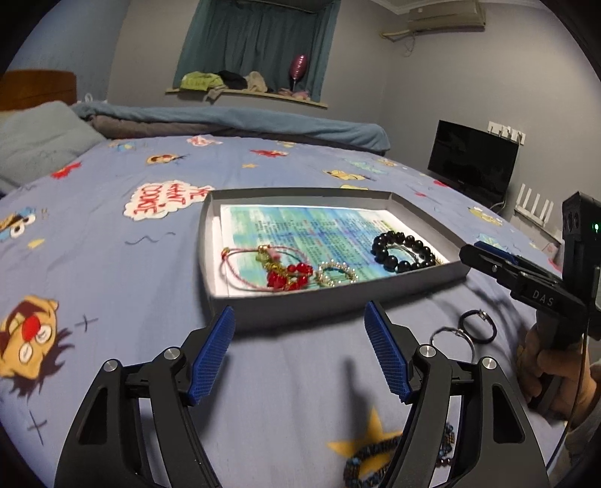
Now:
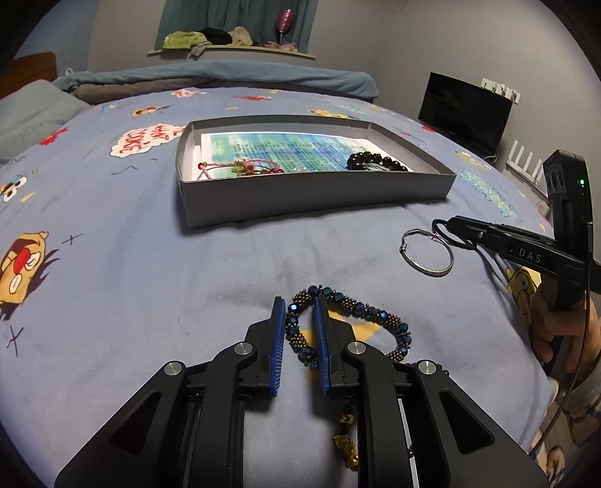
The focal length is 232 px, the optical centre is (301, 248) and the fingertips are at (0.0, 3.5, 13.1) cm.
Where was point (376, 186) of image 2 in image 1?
[403, 284]
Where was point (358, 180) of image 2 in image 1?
[387, 283]
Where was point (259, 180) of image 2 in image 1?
[292, 297]
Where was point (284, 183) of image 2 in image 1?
[316, 296]
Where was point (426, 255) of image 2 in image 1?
[453, 348]
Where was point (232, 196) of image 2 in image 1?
[264, 311]
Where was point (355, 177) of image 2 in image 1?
[385, 282]
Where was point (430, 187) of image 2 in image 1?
[453, 272]
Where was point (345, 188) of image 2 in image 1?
[374, 291]
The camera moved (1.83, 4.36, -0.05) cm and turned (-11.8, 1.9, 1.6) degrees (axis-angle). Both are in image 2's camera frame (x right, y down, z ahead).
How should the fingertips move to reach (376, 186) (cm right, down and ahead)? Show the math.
In image 1: (403, 284)
Lens distortion: too large to triangulate
Estimated depth: about 18.6 cm
Right of the camera: about 6.4 cm
Down from the camera: about -5.2 cm
From the fingertips = (right, down, depth) - fingertips = (6.4, -5.2, 18.6) - (0.0, 3.5, 13.1) = (6.4, -8.7, 5.5) cm
Between the fingers? no
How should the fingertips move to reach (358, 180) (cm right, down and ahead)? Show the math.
In image 1: (387, 283)
Lens distortion: too large to triangulate
Estimated depth: about 17.3 cm
Right of the camera: about 4.5 cm
Down from the camera: about -5.3 cm
From the fingertips = (right, down, depth) - fingertips = (4.5, -5.3, 17.3) - (0.0, 3.5, 13.1) = (4.5, -8.8, 4.2) cm
Between the fingers? no
